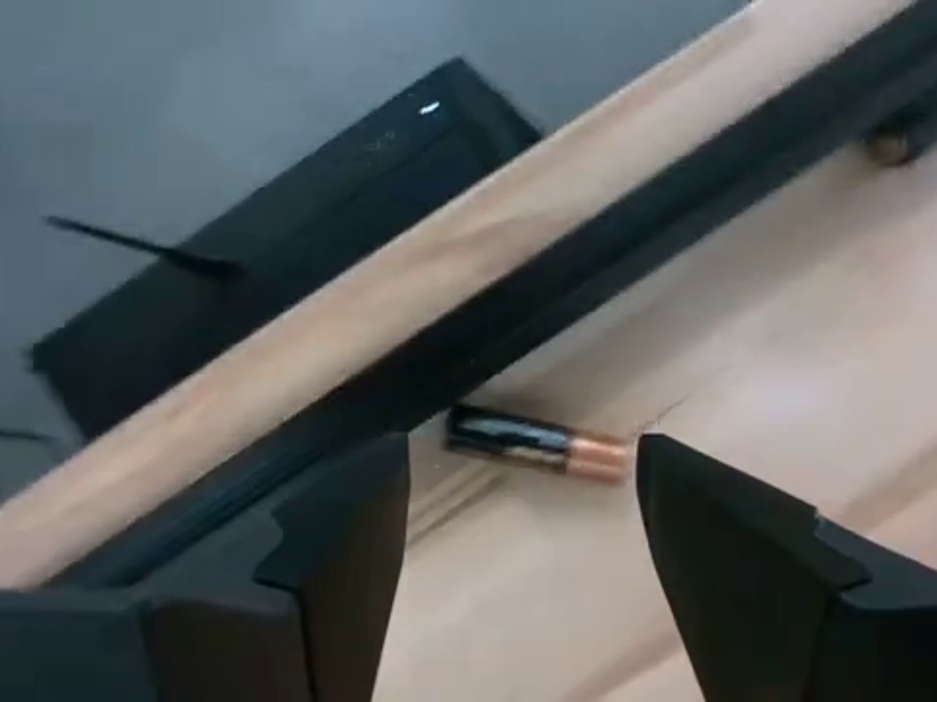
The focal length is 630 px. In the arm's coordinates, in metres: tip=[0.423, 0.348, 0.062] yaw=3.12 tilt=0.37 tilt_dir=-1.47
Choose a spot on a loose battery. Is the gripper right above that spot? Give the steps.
Loose battery: at (533, 447)
Spot straight below the gripper: (525, 432)
Gap right in the picture ≈ 0.002 m
Gap up in the picture ≈ -0.004 m
Picture right, in the arm's axes = (cos(yaw), sin(yaw)) = (cos(3.12), sin(3.12)) = (-1.000, 0.022)
Picture up, in the arm's axes = (-sin(yaw), cos(yaw)) = (-0.022, -1.000)
Move = gap right × picture right + gap up × picture up = 0.002 × (-1.000, 0.022) + (-0.004) × (-0.022, -1.000) = (-0.002, 0.004) m
Target = tip + move = (0.423, 0.348) + (-0.002, 0.004) = (0.421, 0.352) m
Distance to move = √((-0.002)² + 0.004²) = 0.004 m
Lined up (within 0.02 m)? 0.004 < 0.02, so yes
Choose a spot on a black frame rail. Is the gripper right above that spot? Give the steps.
Black frame rail: at (629, 254)
Spot straight below the gripper: (525, 432)
Gap right in the picture ≈ 0.026 m
Gap up in the picture ≈ 0.045 m
Picture right, in the arm's axes = (cos(yaw), sin(yaw)) = (cos(3.12), sin(3.12)) = (-1.000, 0.022)
Picture up, in the arm's axes = (-sin(yaw), cos(yaw)) = (-0.022, -1.000)
Move = gap right × picture right + gap up × picture up = 0.026 × (-1.000, 0.022) + 0.045 × (-0.022, -1.000) = (-0.027, -0.044) m
Target = tip + move = (0.423, 0.348) + (-0.027, -0.044) = (0.396, 0.304) m
Distance to move = √((-0.027)² + (-0.044)²) = 0.052 m
Lined up (within 0.02 m)? 0.052 ≥ 0.02, so no
